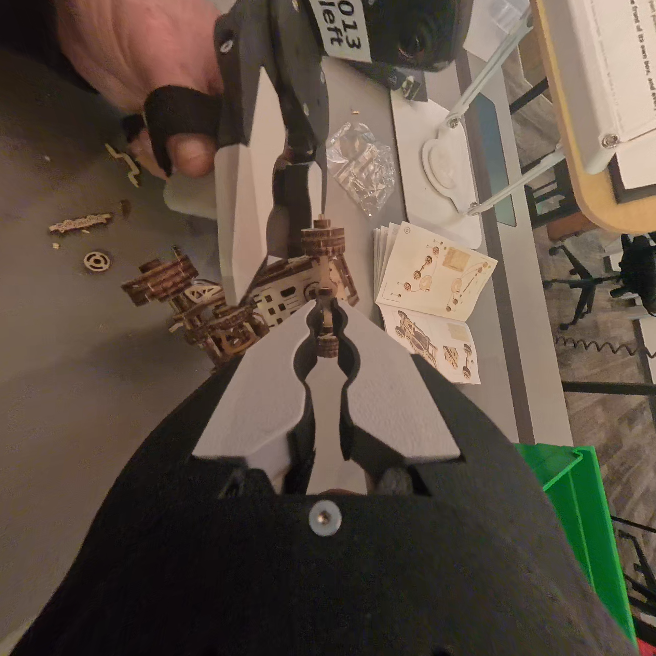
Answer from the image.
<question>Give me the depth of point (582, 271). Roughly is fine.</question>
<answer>216 centimeters</answer>
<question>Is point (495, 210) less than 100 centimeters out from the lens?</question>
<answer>Yes</answer>
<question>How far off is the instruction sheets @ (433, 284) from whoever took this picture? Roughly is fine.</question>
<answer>32 centimeters</answer>
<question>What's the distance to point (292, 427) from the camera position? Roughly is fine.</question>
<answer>7 centimeters</answer>
